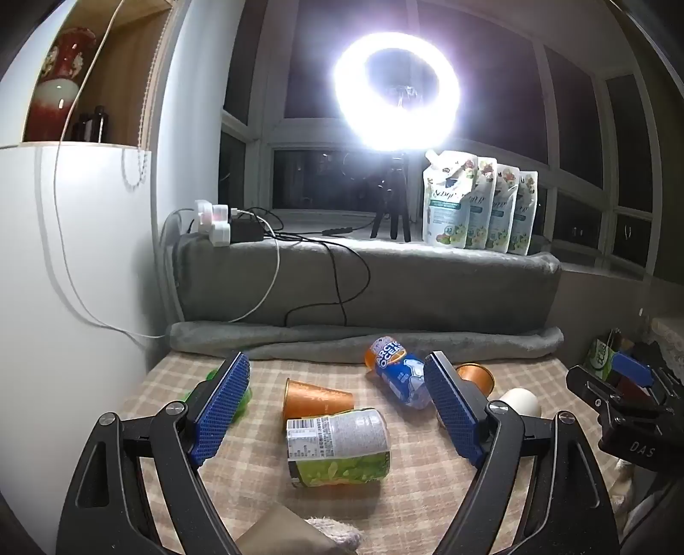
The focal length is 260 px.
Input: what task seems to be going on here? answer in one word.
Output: grasping
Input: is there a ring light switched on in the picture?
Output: yes, a bright ring light is on by the window.
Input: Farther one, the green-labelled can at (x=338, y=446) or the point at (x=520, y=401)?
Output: point at (x=520, y=401)
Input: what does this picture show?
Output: a black gripper with blue pads reaches over a checked cloth scattered with a can, a bottle and cups, with grey padding and dark windows behind.
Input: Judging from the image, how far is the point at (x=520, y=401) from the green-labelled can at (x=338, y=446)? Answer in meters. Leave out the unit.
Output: 0.232
